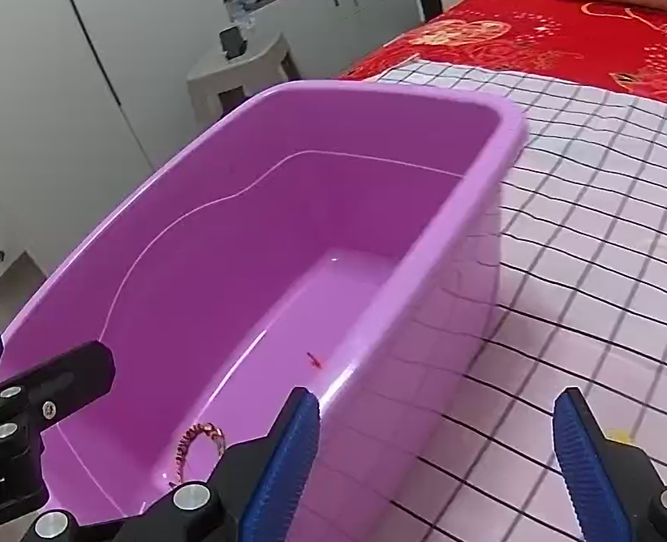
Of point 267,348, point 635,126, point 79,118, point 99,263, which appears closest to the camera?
point 99,263

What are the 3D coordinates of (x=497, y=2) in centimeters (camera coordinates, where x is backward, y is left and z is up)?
(-102.9, -36.2, 65.2)

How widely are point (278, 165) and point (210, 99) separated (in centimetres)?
119.7

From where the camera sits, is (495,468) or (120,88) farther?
(120,88)

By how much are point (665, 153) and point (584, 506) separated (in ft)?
1.857

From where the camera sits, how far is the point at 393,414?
0.890 feet

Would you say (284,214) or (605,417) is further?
(284,214)

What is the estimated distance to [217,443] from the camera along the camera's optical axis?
1.339ft

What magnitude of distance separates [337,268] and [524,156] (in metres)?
0.265

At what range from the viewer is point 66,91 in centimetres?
135.4

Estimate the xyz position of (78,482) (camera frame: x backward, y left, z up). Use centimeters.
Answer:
(-27.7, 17.5, -13.3)

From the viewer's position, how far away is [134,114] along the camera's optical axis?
1.557 metres

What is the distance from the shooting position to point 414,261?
22.5 cm

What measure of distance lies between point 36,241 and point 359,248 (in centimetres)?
141.9

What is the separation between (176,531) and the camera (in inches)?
2.93

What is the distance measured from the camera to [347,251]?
0.511 meters

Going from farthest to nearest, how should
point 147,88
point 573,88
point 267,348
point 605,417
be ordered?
point 147,88 → point 573,88 → point 267,348 → point 605,417

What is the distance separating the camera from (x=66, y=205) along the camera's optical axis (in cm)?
150.3

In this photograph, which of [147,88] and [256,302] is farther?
[147,88]

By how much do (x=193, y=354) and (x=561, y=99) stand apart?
0.586 m

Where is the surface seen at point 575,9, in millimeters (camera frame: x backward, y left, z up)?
(-897, -504, 591)

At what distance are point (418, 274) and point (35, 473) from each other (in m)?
0.172

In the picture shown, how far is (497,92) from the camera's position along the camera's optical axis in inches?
27.17
